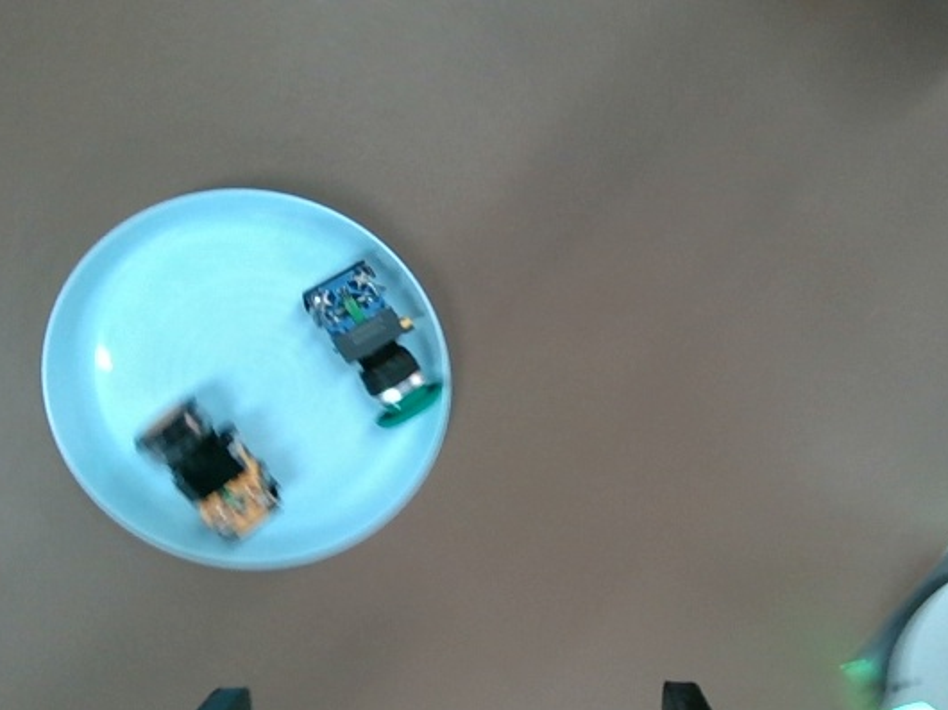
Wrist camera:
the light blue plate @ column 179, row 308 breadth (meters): 0.185
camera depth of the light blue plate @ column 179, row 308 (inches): 12.9
